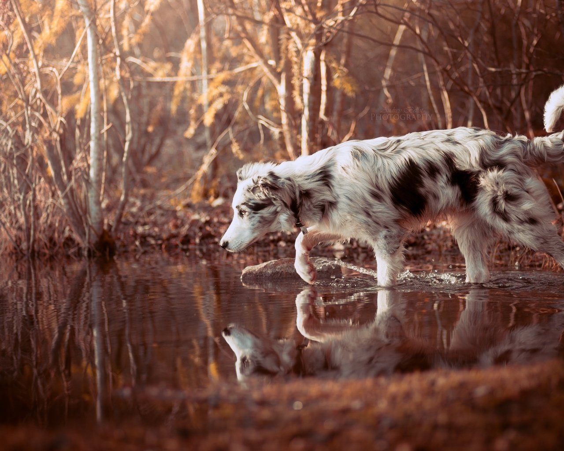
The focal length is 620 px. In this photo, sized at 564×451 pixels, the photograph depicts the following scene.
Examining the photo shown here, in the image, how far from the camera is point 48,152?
9.28 meters

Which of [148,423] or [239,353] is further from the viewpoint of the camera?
[239,353]

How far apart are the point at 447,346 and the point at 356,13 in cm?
568

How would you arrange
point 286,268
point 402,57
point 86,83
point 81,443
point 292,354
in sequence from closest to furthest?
point 81,443
point 292,354
point 286,268
point 86,83
point 402,57

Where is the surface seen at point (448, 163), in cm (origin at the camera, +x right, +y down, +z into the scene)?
(160, -60, 592)

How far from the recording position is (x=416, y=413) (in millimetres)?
2773

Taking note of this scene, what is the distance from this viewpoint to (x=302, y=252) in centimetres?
649

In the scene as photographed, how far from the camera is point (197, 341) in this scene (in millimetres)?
4477

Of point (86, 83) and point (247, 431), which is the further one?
point (86, 83)

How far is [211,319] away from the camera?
522cm

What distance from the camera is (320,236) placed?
21.4 ft

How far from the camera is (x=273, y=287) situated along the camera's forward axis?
22.3 ft

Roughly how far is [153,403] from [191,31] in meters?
16.2

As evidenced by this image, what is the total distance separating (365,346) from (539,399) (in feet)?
4.72

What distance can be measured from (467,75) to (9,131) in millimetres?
10392

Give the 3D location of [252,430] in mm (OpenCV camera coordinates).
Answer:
(-130, 899, 2691)

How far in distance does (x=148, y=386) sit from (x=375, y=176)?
11.1 feet

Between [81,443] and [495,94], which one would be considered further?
[495,94]

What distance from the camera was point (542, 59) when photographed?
1121cm

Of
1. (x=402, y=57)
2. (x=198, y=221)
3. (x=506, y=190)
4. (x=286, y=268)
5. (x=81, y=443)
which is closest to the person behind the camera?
(x=81, y=443)

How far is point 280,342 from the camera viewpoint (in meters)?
4.37

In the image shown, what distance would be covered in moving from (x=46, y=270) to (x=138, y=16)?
13835mm

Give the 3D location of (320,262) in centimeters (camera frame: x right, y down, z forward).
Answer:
(47, 46, 763)
